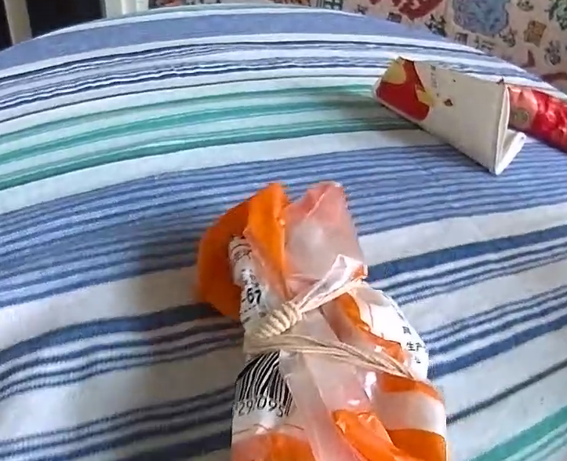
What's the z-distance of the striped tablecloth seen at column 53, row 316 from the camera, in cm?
12.7 centimeters.

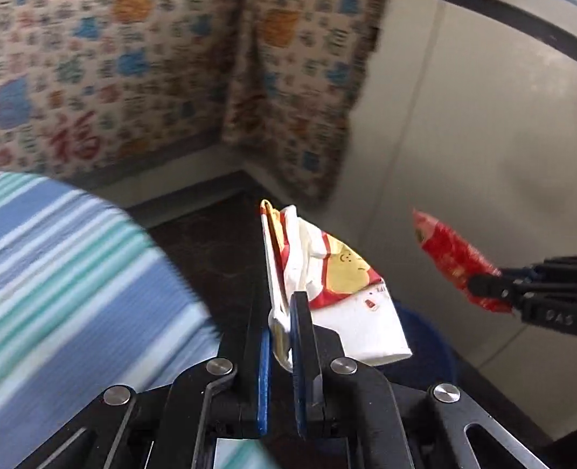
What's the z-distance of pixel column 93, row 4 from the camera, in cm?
41.5 centimeters.

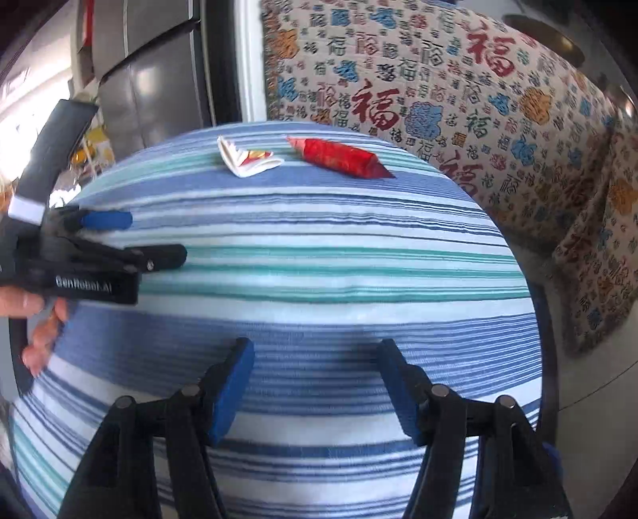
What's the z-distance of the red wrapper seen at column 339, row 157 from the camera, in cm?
24.1 centimeters.

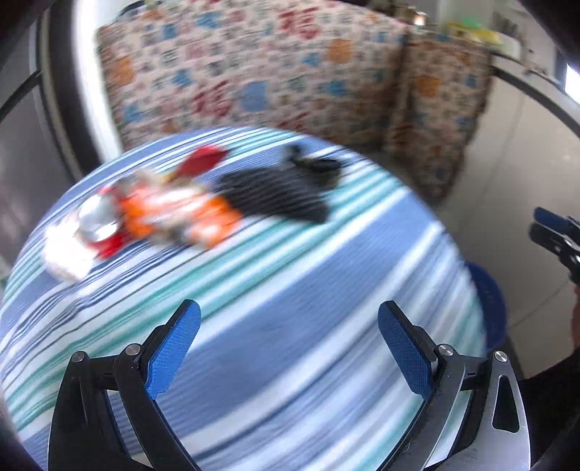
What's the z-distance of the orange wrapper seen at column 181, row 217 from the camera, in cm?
17.8 centimeters.

